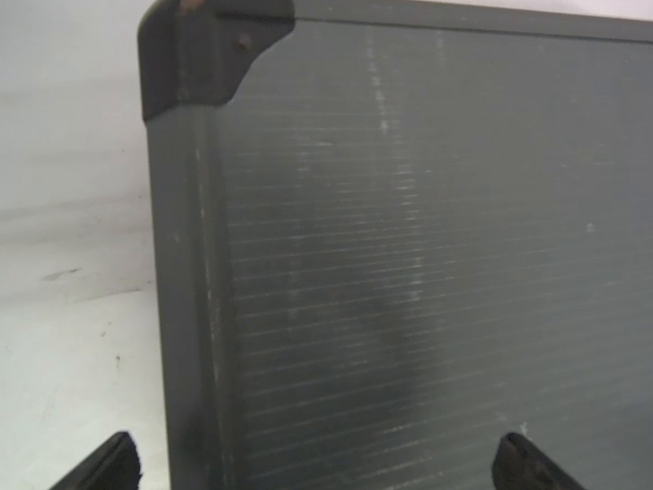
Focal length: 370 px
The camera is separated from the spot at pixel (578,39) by 0.157 meters.
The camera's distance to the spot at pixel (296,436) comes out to 0.105 meters.
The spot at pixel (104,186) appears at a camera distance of 0.193 meters.
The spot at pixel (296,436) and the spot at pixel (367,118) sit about 0.096 meters from each other.
